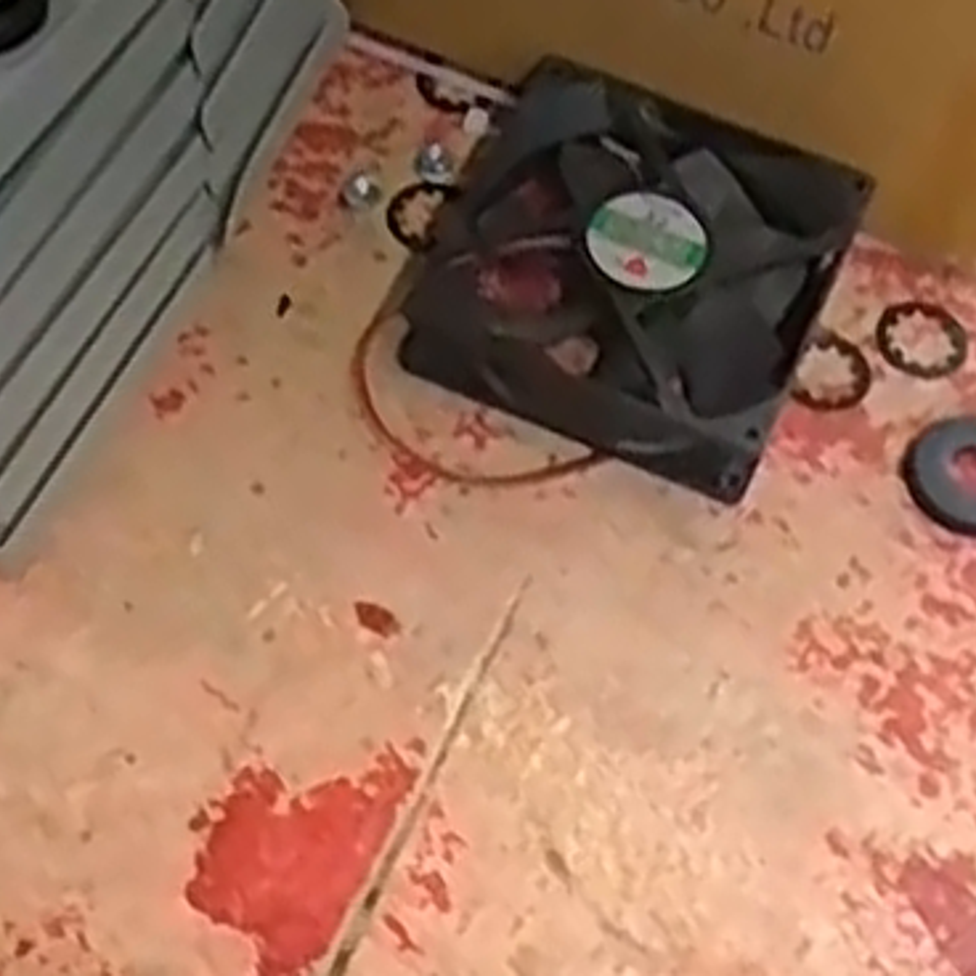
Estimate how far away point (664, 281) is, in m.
0.406
